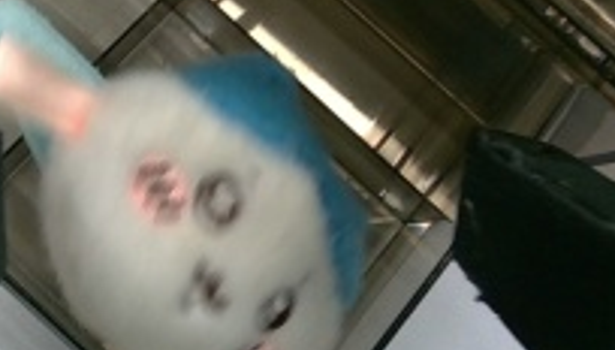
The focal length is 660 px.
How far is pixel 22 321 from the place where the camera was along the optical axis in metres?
0.13

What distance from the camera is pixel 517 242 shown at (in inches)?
3.47

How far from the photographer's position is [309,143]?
9.8 cm

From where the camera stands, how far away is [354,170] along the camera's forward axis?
0.15 m

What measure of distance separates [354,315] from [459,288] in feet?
0.09

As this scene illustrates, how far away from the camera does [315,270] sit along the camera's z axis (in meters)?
0.11

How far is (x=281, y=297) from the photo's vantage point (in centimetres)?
10.7

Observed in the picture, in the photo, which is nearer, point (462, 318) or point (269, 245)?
point (269, 245)

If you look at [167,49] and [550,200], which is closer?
[550,200]

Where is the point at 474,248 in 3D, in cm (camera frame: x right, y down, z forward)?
(2.2, 1.0, 9.8)

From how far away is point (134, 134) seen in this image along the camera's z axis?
10.0cm

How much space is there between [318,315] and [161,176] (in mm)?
35

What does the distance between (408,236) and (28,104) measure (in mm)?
92

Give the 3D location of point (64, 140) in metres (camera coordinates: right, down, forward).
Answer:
(-0.039, -0.005, 0.100)

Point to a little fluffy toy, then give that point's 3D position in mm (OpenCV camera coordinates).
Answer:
(200, 230), at (-16, 9, 100)

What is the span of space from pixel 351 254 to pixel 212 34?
0.07 m

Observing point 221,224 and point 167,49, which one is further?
point 167,49

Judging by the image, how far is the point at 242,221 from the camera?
0.336ft
